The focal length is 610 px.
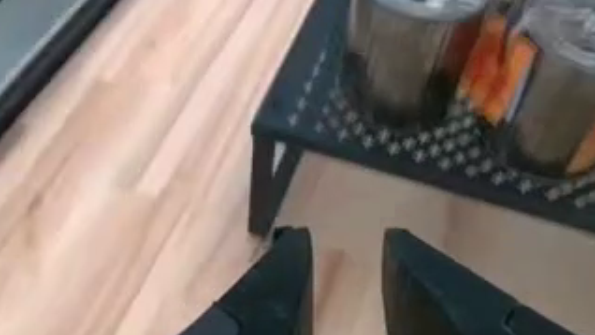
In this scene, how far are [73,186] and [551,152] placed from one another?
367mm

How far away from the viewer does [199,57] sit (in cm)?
60.6

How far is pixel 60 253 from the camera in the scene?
0.465m

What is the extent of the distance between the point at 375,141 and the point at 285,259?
0.942 feet

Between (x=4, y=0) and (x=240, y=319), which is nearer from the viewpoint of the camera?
(x=240, y=319)

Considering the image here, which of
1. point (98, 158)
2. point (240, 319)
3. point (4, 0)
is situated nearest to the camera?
point (240, 319)

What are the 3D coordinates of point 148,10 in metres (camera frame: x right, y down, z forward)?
(-0.159, -0.168, 0.644)

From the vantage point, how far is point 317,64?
1.347ft

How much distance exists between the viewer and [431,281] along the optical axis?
0.083m

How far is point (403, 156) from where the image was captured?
36.8 centimetres

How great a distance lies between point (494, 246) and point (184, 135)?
0.282 metres

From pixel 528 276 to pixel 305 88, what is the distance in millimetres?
238

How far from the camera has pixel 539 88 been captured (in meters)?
0.317

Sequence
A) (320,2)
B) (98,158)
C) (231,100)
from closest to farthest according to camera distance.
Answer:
(320,2) < (98,158) < (231,100)

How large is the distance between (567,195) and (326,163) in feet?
0.734

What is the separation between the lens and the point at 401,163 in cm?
36.5

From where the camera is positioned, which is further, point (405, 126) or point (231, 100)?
point (231, 100)

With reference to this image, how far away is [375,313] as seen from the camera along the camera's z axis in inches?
17.79

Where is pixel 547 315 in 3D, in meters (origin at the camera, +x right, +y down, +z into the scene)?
(0.189, 0.112, 0.460)

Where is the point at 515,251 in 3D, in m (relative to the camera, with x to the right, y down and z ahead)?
(0.176, 0.068, 0.491)

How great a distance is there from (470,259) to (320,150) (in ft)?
0.613

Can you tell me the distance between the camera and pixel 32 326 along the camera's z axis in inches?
16.96

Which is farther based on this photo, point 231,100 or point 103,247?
point 231,100
